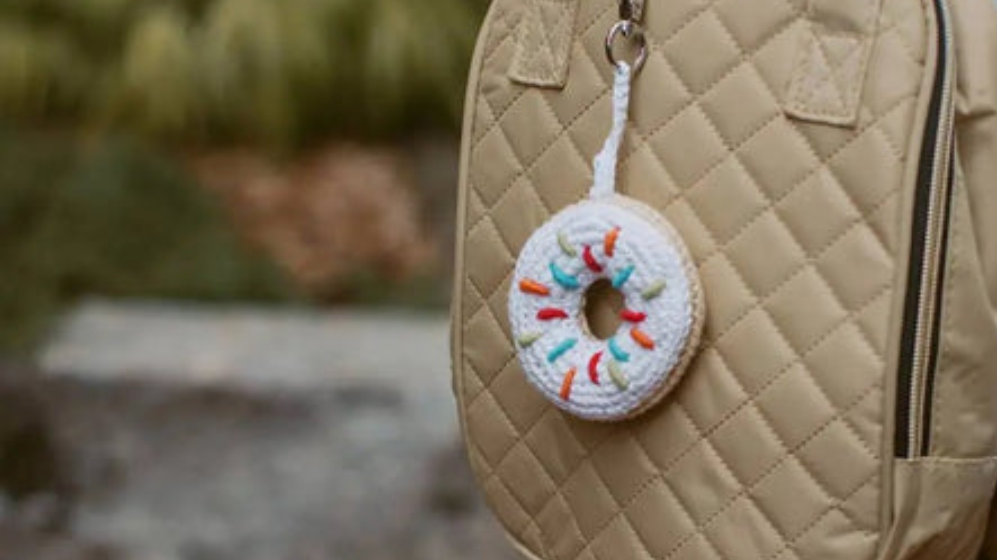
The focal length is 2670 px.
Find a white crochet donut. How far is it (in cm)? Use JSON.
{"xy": [644, 311], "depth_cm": 90.1}
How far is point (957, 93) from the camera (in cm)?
86.9
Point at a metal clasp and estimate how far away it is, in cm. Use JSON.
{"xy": [631, 1], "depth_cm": 92.3}
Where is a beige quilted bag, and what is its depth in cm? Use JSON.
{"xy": [768, 210], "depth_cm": 88.8}
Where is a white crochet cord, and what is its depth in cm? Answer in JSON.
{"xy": [615, 136], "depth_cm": 91.7}
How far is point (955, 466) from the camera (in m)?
0.873
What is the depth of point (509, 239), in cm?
96.2
